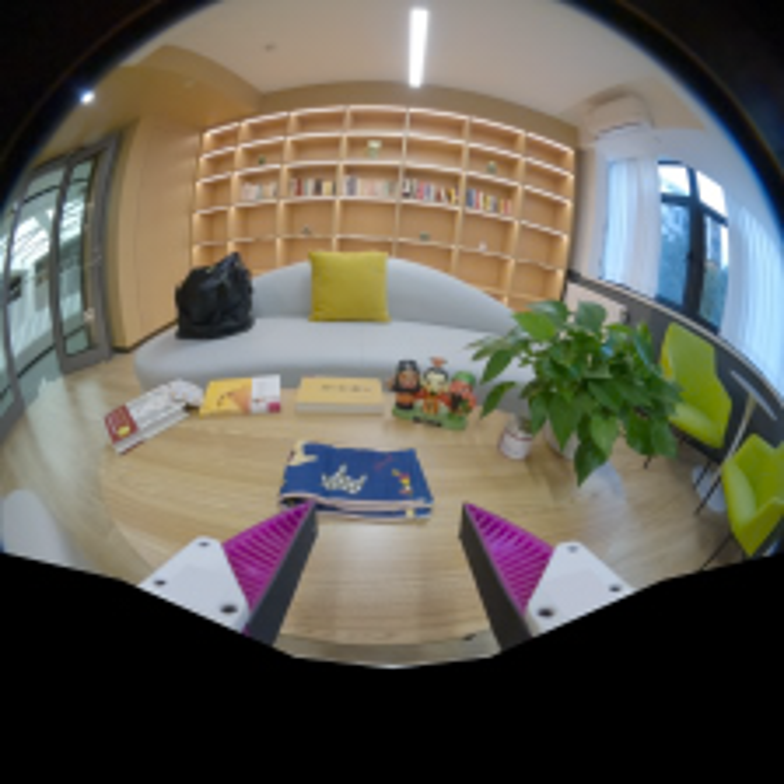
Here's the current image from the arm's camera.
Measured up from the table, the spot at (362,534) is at 0 centimetres.
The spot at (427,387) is 8 centimetres above the table.
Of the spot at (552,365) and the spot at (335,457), the spot at (552,365) is higher.
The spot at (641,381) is 25 centimetres above the table.
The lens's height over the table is 39 centimetres.
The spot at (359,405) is 2 centimetres above the table.
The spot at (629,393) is 23 centimetres above the table.
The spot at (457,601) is 0 centimetres above the table.
